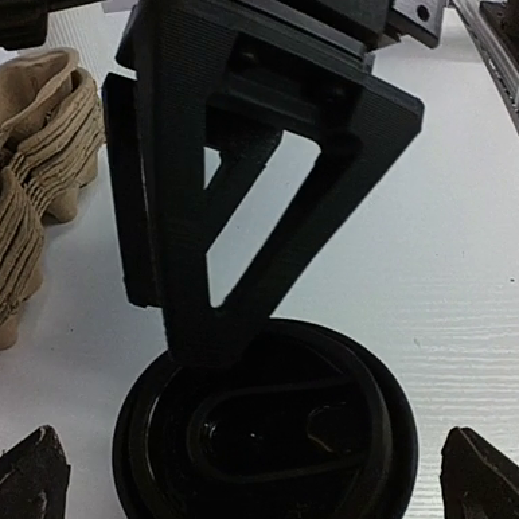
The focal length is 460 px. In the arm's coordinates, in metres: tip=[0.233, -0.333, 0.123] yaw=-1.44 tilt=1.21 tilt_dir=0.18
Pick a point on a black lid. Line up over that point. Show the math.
Black lid: pixel (287, 482)
Where the gripper would land: (265, 481)
Error right in the picture ≈ 0.005 m
Error up in the picture ≈ -0.001 m
Picture right, in the arm's axes = (cos(yaw), sin(yaw)) = (cos(-1.44), sin(-1.44)) = (0.130, -0.991)
Picture up, in the arm's axes = (-sin(yaw), cos(yaw)) = (0.991, 0.130)
Move = error right · picture right + error up · picture up = 0.005 · (0.130, -0.991) + (-0.001) · (0.991, 0.130) = (0.000, -0.005) m
New position = tip + move = (0.233, -0.333) + (0.000, -0.005) = (0.233, -0.338) m
Distance to move = √(0.000² + (-0.005)²) = 0.005 m
Lined up already (within 0.02 m)? 0.005 < 0.02, so yes
